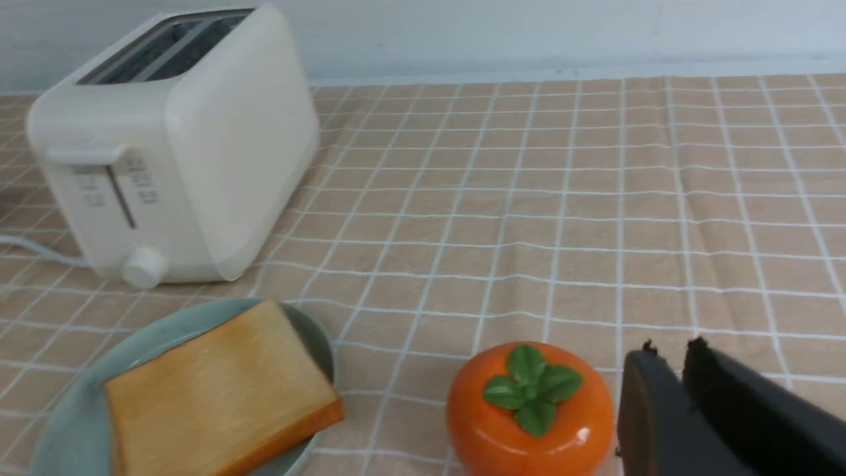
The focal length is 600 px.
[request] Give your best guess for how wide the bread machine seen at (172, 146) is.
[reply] I'd put it at 0.239 m.
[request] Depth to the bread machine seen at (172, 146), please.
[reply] It's roughly 0.397 m from the lens.
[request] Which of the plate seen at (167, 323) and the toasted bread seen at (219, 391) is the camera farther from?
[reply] It would be the plate.
